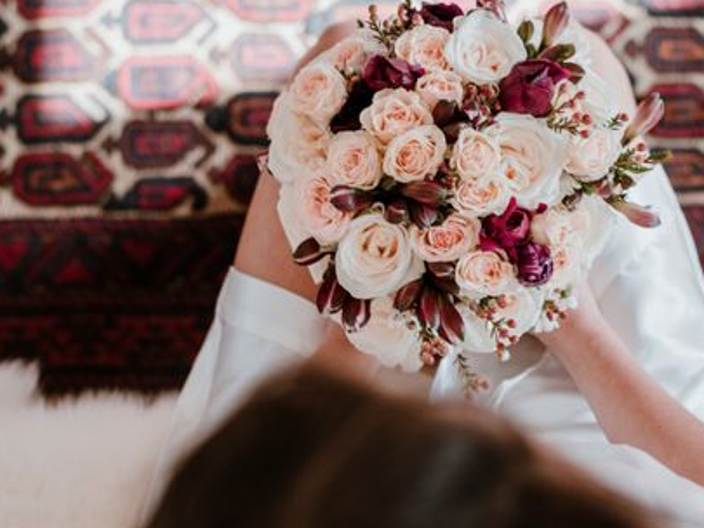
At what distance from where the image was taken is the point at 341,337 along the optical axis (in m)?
1.03

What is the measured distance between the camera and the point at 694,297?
1.14m

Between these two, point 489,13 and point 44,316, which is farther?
point 44,316

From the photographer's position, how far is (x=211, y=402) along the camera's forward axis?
109 centimetres

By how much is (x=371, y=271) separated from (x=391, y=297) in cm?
6

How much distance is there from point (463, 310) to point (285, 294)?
11.2 inches

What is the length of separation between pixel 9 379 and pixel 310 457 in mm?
954

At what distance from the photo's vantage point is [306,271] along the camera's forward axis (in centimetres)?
110

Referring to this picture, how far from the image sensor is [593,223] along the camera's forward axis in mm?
926

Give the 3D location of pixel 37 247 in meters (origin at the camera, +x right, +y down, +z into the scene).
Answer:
(-0.48, -0.02, 1.56)

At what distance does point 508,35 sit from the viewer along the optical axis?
850 mm

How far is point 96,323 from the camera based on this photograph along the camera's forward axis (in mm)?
1525

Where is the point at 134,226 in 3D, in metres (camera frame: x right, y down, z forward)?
(-0.33, -0.06, 1.56)

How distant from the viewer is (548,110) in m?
0.85

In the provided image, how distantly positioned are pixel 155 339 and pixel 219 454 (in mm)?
1044

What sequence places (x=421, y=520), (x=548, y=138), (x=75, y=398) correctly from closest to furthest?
(x=421, y=520) → (x=548, y=138) → (x=75, y=398)

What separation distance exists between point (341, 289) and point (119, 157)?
0.79 meters

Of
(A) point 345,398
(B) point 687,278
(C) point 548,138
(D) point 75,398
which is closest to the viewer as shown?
(A) point 345,398

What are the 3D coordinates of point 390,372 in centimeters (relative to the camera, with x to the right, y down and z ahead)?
(4, 12, 108)

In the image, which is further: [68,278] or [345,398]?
[68,278]

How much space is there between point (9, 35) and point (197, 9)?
296mm

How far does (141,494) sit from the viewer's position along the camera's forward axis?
1132 mm

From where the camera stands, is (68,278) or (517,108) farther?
(68,278)
